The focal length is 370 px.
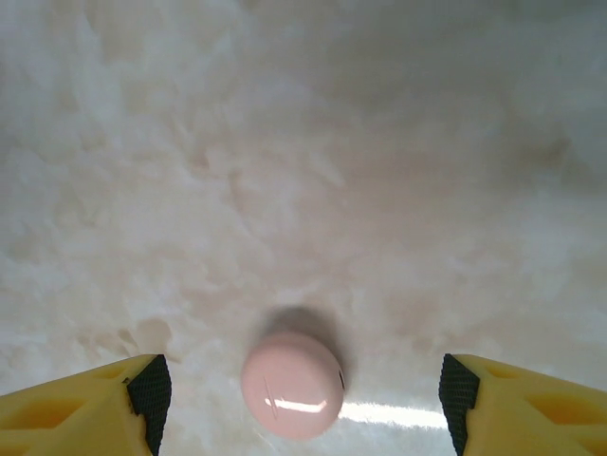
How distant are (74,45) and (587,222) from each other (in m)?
0.266

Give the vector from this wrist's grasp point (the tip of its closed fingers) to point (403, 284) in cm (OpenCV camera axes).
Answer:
(4.3, -1.3, 6.9)

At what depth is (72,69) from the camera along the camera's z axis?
0.211m

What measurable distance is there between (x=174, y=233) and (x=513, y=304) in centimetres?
16.5

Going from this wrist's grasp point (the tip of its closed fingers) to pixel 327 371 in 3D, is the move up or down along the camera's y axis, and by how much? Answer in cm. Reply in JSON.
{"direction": "down", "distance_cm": 2.7}

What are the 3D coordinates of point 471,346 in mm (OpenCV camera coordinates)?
(71, 48, 155)

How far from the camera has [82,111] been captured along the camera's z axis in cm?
21.2

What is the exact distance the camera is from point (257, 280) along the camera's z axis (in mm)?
187

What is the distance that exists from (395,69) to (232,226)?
0.340 ft

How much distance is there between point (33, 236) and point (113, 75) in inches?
4.68

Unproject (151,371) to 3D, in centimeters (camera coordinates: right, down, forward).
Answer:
(-3.4, 3.1, 8.3)

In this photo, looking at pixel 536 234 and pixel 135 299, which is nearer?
pixel 536 234

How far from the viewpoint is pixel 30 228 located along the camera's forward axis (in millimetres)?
239

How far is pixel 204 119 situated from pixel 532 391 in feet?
0.564

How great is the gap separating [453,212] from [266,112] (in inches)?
3.74

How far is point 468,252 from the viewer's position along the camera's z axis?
152 millimetres

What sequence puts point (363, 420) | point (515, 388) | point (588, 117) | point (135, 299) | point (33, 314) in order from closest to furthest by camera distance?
point (515, 388) < point (588, 117) < point (363, 420) < point (135, 299) < point (33, 314)

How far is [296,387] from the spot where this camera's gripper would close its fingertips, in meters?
0.080

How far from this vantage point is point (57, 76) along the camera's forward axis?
0.216m

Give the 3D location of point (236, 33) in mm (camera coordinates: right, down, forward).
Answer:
(-32, -93, 175)

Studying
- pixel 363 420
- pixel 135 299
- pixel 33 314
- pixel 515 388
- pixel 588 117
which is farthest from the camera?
pixel 33 314

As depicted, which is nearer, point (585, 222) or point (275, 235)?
point (585, 222)

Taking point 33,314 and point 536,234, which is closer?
point 536,234

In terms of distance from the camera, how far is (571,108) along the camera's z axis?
0.134 meters

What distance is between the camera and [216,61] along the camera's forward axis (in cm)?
18.0

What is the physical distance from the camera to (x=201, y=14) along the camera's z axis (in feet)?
0.590

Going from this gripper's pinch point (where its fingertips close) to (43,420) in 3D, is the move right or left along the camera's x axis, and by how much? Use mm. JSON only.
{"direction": "left", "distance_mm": 49}
